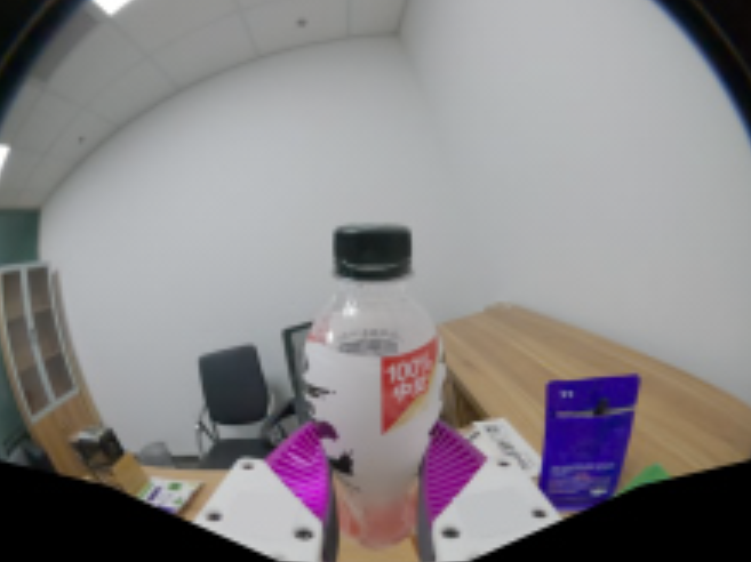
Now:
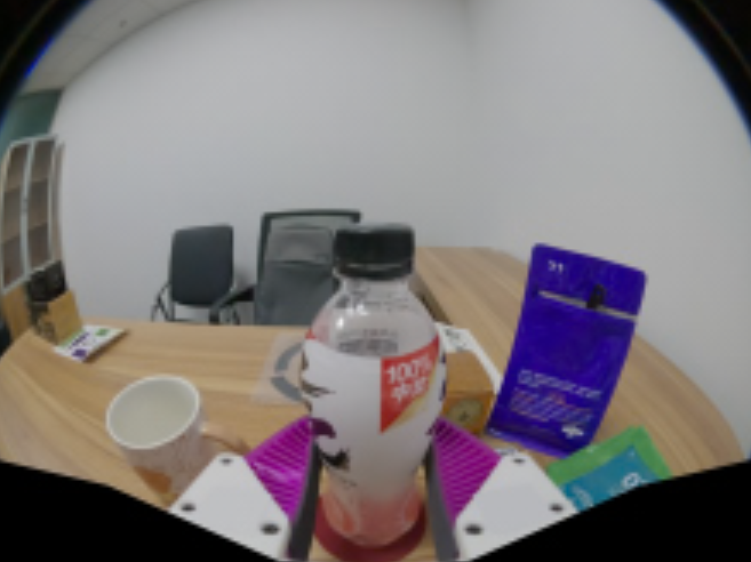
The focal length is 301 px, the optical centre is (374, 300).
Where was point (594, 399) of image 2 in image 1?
[611, 468]
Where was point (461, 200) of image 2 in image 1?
[461, 263]
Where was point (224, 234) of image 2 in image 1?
[248, 354]
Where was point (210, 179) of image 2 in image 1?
[220, 301]
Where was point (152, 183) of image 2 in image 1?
[162, 310]
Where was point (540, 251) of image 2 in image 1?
[554, 386]
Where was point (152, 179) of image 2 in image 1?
[161, 307]
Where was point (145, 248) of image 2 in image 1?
[172, 373]
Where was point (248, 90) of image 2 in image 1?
[232, 205]
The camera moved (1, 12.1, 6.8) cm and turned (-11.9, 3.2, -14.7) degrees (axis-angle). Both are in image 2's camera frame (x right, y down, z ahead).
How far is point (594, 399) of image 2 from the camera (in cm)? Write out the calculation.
In image 1: (611, 468)
Lens distortion: too large to triangulate
Estimated depth ≈ 21.2 cm
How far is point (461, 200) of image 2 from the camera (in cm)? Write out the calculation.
In image 1: (461, 263)
Lens distortion: too large to triangulate
Estimated depth ≈ 147.6 cm
